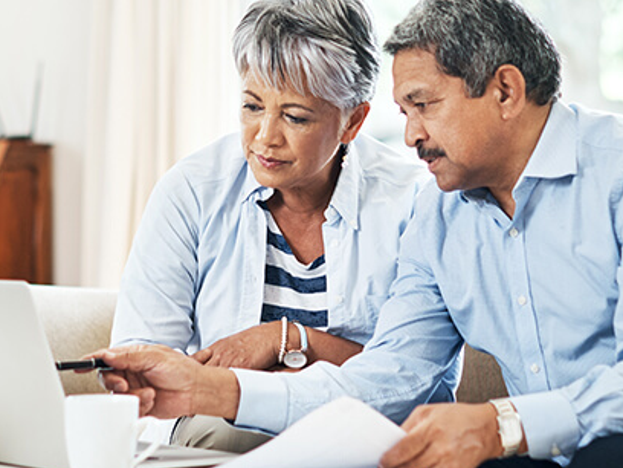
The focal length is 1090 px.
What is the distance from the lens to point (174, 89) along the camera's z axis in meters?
3.53

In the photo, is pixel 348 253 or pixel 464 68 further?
pixel 348 253

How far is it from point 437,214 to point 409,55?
0.25 meters

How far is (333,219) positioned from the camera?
1.82m

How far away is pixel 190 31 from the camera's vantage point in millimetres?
3445

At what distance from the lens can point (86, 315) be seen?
7.05 ft

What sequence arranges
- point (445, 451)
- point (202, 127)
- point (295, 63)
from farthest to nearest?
point (202, 127) > point (295, 63) > point (445, 451)

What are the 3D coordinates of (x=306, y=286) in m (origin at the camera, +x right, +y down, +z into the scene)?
(-0.01, 0.09, 1.81)

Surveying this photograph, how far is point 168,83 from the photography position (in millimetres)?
3521

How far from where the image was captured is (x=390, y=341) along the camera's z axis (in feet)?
5.10

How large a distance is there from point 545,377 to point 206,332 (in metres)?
0.59

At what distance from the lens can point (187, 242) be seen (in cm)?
183

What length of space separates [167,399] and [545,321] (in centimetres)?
53

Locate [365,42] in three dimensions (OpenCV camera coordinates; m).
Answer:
(0.09, -0.32, 1.80)

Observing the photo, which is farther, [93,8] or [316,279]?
[93,8]

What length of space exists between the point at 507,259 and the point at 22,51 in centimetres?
288

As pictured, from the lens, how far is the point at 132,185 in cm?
356

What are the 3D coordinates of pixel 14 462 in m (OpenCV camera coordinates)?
(-0.33, 0.25, 1.18)

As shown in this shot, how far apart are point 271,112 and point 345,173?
20 cm

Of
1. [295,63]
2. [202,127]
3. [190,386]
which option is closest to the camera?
[190,386]

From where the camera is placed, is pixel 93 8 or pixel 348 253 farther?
pixel 93 8

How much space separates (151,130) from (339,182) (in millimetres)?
1817

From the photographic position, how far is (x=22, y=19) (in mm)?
3974
